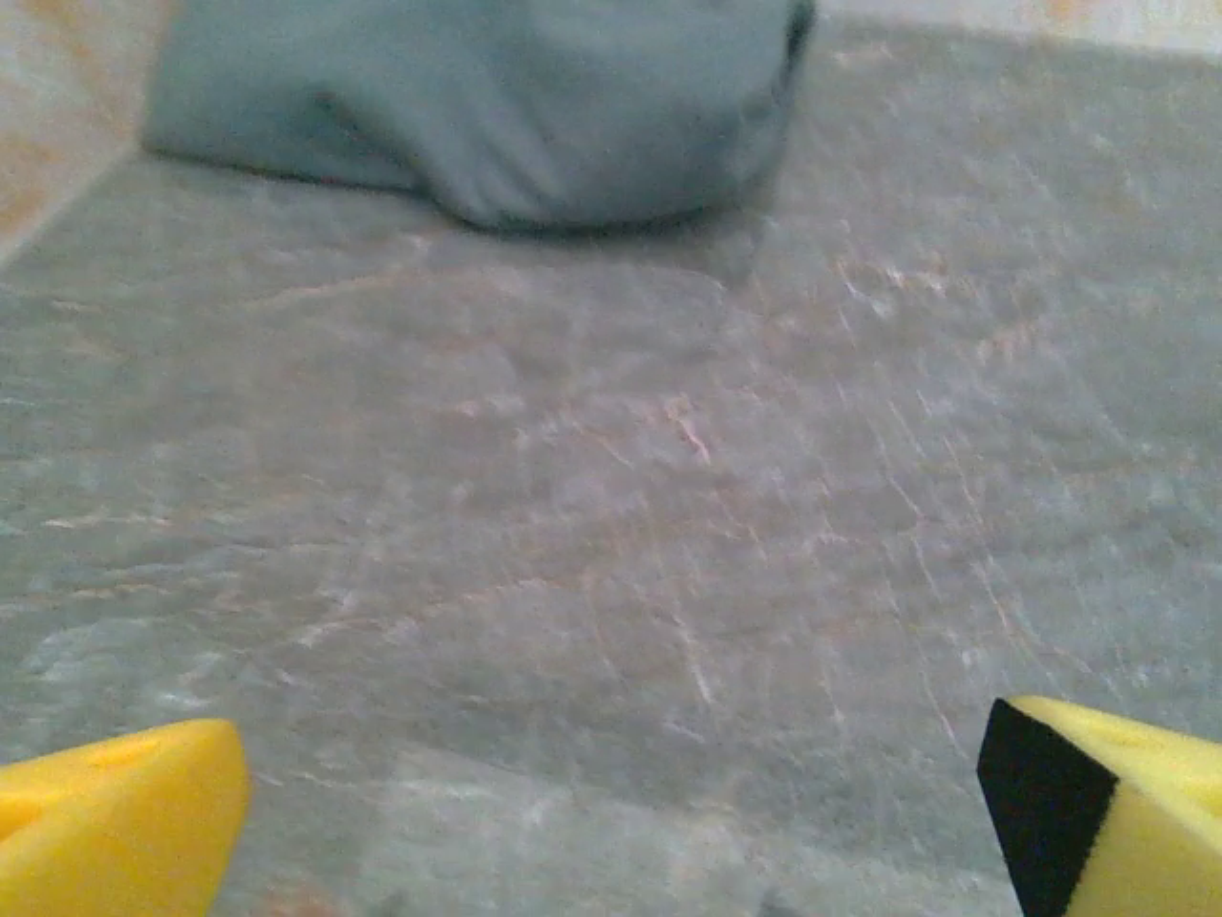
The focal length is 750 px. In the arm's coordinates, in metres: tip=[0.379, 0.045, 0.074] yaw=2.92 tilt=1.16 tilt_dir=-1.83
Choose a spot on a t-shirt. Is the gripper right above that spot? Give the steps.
T-shirt: at (480, 106)
Spot straight below the gripper: (590, 857)
Gap right in the image ~ -0.041 m
Gap up in the image ~ 0.214 m
Image right, in the arm's axes = (cos(yaw), sin(yaw)) = (cos(2.92), sin(2.92)) = (-0.976, 0.220)
Image up, in the arm's axes = (-sin(yaw), cos(yaw)) = (-0.220, -0.976)
Move = gap right * image right + gap up * image up = -0.041 * (-0.976, 0.220) + 0.214 * (-0.220, -0.976) = (-0.007, -0.218) m
New position = tip + move = (0.379, 0.045) + (-0.007, -0.218) = (0.372, -0.173) m
Distance to move = sqrt((-0.007)**2 + (-0.218)**2) = 0.218 m
Lined up (within 0.02 m)? 0.218 >= 0.02, so no
